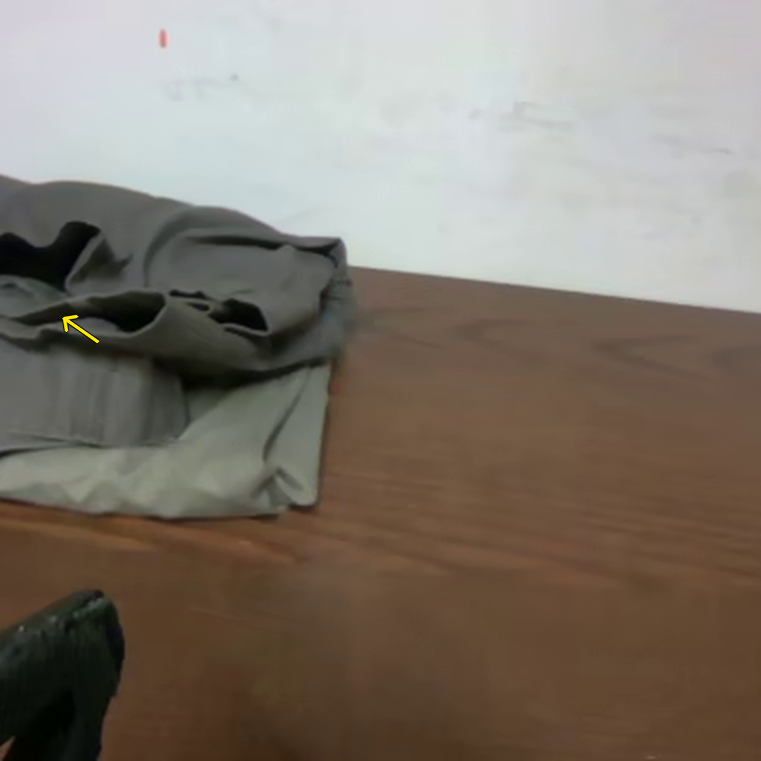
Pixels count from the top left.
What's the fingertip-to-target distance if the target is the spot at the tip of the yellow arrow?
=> Roughly 292 mm.
